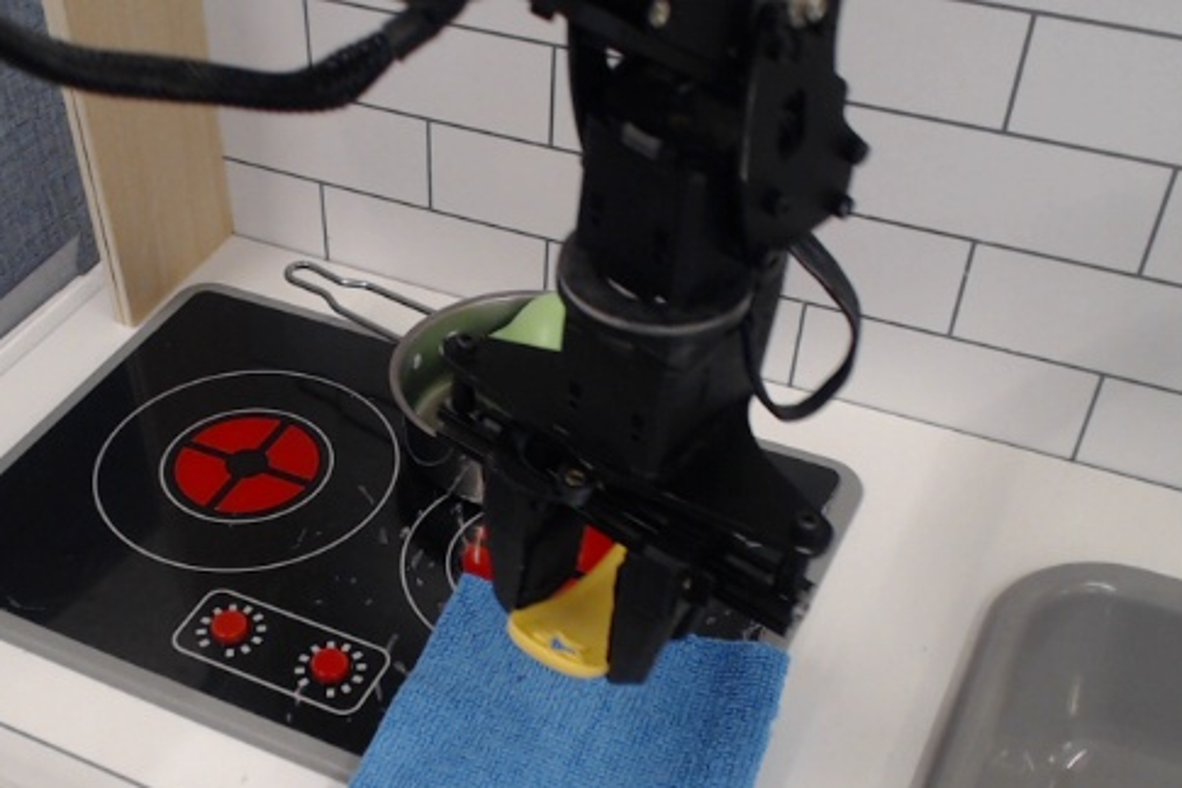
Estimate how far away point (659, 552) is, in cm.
33.1
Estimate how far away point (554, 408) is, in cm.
33.0
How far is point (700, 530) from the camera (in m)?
0.330
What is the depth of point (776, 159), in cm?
26.6
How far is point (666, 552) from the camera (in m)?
0.331
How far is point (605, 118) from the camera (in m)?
0.276
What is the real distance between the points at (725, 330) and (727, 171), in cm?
3.5
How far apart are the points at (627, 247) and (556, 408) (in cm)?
4.9
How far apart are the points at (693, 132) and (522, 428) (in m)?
0.094
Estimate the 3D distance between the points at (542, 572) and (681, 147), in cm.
13.8
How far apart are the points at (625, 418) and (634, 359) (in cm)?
1.6
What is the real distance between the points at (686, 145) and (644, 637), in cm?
12.3
